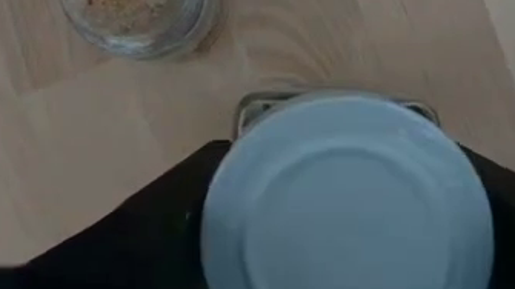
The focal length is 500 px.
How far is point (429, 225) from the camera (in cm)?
7.2
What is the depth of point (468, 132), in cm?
17.8
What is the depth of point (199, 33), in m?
0.14
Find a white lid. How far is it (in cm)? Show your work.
Pixel: (348, 217)
Endpoints: (202, 219), (492, 219)
Size in the image = 492 - 202 = 290 px
True size: about 4.4 cm
Depth = focal length * true size / size in the image = 500 * 4.4 / 290 = 7.6 cm
